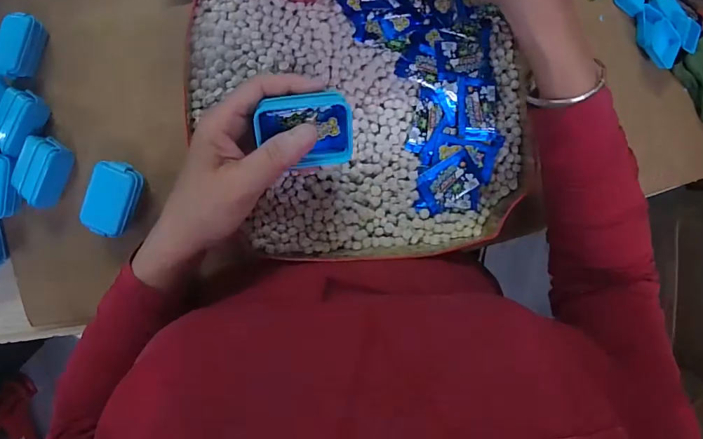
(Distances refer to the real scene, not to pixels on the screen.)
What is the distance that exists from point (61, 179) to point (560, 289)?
45.0 cm

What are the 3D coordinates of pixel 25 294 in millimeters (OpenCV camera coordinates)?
(-344, 84, 357)

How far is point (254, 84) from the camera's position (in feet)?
0.823

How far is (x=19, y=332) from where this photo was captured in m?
0.355

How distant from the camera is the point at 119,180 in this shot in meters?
0.315

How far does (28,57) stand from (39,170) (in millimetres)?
114

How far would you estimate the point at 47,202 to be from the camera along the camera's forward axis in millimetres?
322

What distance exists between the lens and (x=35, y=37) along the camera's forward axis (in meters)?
0.304

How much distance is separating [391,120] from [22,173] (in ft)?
1.106

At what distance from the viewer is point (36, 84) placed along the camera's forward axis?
1.107 feet

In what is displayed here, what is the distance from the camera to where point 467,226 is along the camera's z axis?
371 mm

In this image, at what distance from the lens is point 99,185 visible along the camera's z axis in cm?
31.2

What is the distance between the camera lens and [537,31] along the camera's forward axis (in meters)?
0.223

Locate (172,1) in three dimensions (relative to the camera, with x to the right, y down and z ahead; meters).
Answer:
(-0.169, -0.206, 0.346)

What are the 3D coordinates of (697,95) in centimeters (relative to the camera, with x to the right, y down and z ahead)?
(48.0, -16.4, 43.4)
